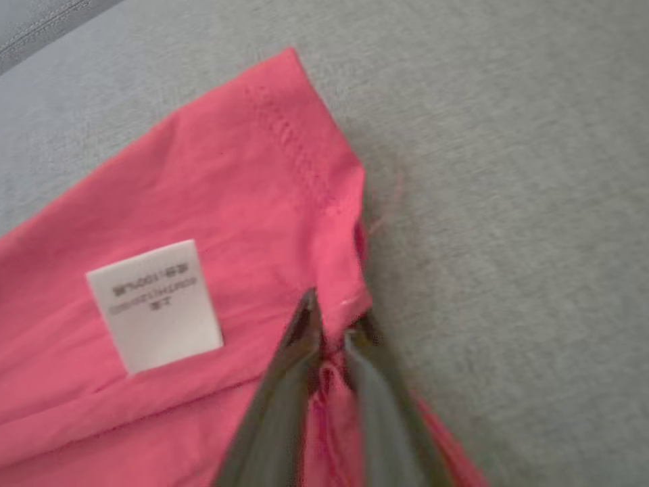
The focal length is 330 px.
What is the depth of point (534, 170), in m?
0.11
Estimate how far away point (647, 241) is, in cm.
9.4
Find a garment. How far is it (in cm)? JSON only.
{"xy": [27, 413], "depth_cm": 10.2}
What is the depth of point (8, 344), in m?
0.11
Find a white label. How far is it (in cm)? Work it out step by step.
Position in the image: (150, 293)
Endpoints: (106, 323), (208, 292)
Apparent size = √((208 − 106)² + (323 − 292)²) = 107 px
Real size ≈ 2.9 cm
Distance from the camera = focal length × real size ÷ apparent size = 330 × 2.9 ÷ 107 = 8.9 cm
